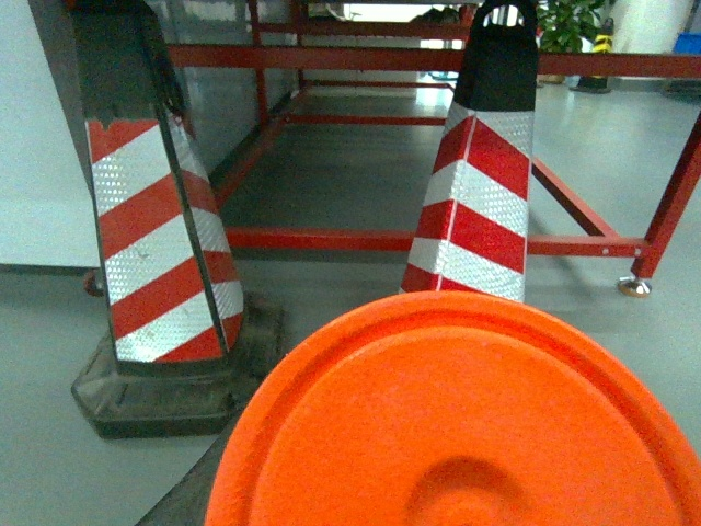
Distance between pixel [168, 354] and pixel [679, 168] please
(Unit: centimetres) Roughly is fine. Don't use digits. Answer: one hundred fourteen centimetres
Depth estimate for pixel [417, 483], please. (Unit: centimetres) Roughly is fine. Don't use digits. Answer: eight centimetres
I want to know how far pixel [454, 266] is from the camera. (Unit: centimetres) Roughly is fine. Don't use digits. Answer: seventy-three centimetres
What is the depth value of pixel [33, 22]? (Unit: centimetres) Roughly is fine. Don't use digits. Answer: seventy-six centimetres
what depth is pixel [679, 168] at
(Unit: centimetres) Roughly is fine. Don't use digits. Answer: ninety-nine centimetres
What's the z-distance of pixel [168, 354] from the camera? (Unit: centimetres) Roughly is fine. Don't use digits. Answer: seventy-five centimetres
